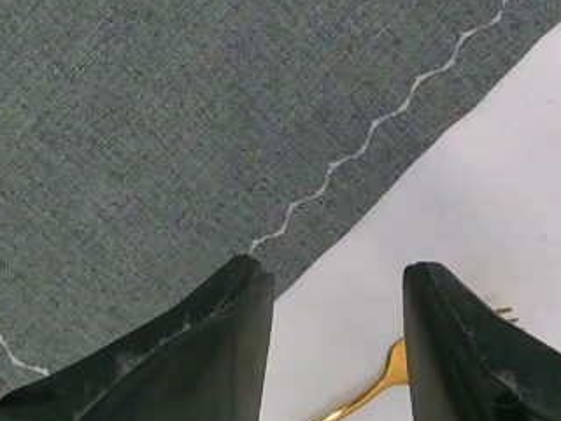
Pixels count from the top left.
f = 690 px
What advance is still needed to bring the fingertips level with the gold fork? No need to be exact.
~46 mm

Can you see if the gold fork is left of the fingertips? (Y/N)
N

